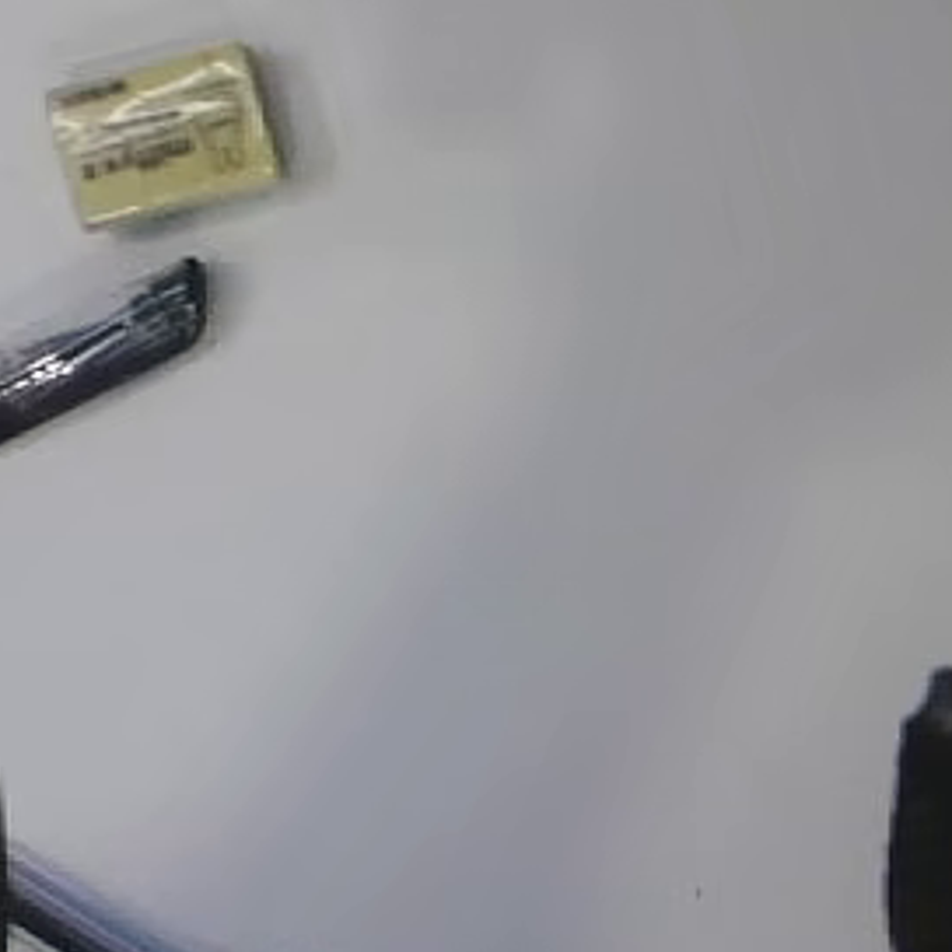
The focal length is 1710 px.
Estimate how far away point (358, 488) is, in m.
0.276
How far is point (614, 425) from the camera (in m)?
0.273
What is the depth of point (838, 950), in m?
0.274
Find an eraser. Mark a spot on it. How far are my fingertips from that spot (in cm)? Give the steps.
Where the fingertips would meet: at (436, 723), depth ≈ 12.1 cm
Eraser: at (169, 138), depth ≈ 26.3 cm
Forward = object depth − fingertip depth = 26.3 − 12.1 = 14.2 cm
Right of the fingertips ≈ -4.2 cm
Down from the fingertips ≈ -6.0 cm
Straight-line distance = √(forward² + right² + down²) = √(14.2² + (-4.2)² + (-6.0)²) = 16.0 cm
